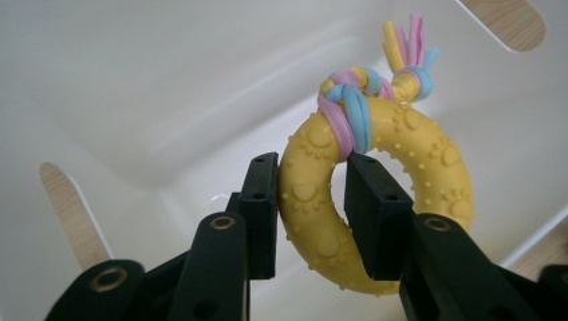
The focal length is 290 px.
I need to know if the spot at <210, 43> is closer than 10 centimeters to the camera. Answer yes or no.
no
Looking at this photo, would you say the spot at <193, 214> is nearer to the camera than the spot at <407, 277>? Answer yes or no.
no
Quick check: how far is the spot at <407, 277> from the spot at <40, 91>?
approx. 17.5 centimeters
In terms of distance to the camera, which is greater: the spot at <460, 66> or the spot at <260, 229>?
the spot at <460, 66>
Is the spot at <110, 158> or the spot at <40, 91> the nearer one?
the spot at <40, 91>
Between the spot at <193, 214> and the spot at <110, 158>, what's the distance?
approx. 7.1 centimeters
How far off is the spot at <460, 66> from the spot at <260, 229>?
approx. 20.9 centimeters
